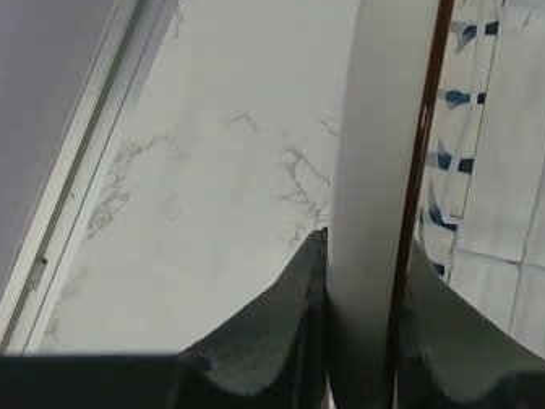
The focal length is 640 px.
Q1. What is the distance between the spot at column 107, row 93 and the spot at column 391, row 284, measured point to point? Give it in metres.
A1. around 0.30 metres

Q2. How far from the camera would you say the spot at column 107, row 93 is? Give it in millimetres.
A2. around 362 millimetres

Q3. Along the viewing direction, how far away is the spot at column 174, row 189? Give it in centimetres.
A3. around 32 centimetres

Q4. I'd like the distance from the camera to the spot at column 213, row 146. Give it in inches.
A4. around 12 inches

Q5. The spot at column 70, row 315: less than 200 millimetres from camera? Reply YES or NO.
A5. NO

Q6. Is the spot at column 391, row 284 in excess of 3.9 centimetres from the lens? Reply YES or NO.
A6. YES

